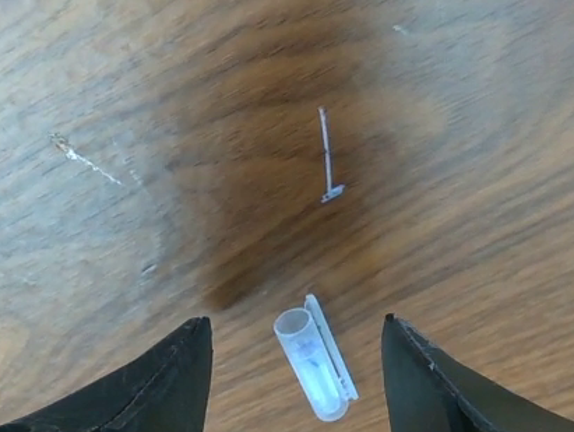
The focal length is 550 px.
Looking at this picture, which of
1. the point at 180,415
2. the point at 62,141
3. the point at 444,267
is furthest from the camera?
the point at 444,267

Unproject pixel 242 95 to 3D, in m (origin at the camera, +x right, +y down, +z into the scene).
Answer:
(-0.010, -0.027, 0.126)

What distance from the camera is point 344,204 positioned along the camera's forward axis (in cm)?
14.2

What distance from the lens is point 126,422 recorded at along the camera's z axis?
7.8cm

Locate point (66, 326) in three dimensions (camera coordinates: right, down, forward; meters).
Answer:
(-0.064, 0.032, 0.158)

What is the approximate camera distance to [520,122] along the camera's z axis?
13.2 centimetres

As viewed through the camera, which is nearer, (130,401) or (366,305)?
(130,401)

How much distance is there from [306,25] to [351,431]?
0.444 ft

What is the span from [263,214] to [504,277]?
0.073m

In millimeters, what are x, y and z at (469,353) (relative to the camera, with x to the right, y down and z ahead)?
(58, 44, 171)

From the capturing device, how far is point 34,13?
0.381ft

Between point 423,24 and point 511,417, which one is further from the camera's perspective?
point 423,24

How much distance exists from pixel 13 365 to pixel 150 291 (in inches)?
2.07

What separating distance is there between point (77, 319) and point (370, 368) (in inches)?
3.56

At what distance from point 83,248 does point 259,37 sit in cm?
7.1

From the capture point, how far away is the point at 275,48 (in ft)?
0.399

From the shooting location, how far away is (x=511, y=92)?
12.9 cm

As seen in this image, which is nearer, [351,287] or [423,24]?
[423,24]

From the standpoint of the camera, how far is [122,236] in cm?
14.4

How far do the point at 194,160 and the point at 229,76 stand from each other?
22 millimetres

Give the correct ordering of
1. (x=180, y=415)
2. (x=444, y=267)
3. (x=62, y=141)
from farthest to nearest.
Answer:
(x=444, y=267)
(x=62, y=141)
(x=180, y=415)

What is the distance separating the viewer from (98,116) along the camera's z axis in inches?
5.02

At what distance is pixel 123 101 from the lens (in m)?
0.126
